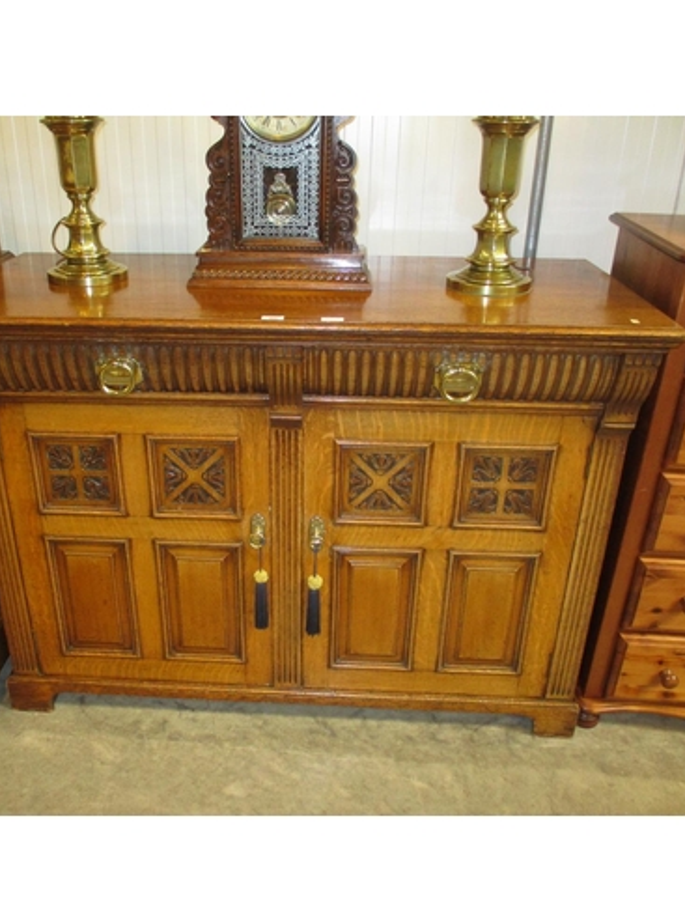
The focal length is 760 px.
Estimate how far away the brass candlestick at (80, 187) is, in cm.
149.6
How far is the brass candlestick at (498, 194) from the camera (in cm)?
140.5
